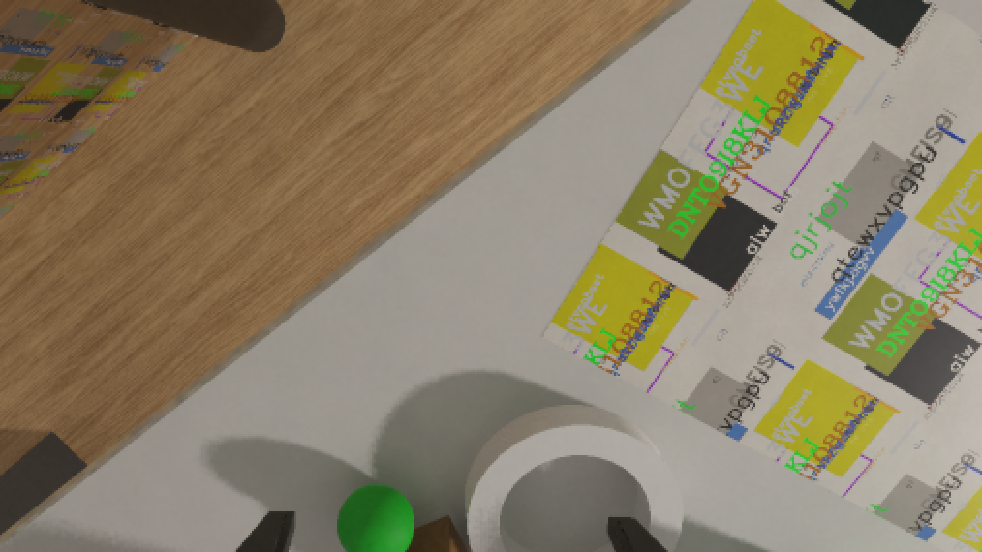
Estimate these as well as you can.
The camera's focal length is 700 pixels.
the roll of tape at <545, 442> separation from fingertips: 0.173 metres
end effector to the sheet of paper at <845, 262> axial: 0.178 metres
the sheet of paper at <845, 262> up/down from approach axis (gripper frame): Up 0.019 metres
